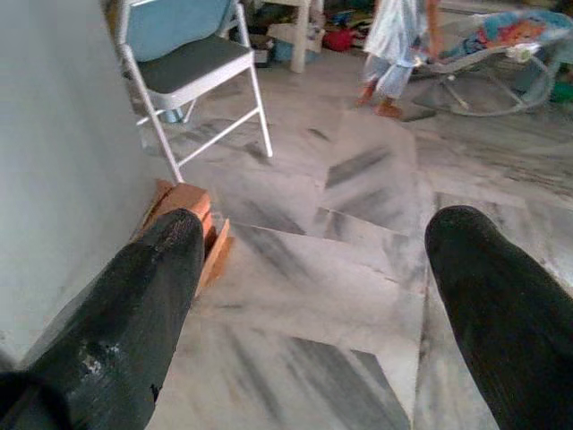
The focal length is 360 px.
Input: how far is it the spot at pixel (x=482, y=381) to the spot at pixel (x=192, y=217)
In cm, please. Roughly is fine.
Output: Roughly 8 cm.
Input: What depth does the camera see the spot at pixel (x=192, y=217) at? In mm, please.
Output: I'd estimate 99 mm.
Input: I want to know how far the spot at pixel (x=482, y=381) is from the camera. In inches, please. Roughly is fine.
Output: Its depth is about 3 in.
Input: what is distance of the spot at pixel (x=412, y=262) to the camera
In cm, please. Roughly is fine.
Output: It's about 101 cm away.
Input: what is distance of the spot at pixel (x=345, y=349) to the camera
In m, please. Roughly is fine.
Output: 0.84 m.
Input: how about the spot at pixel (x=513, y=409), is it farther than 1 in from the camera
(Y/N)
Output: Y.
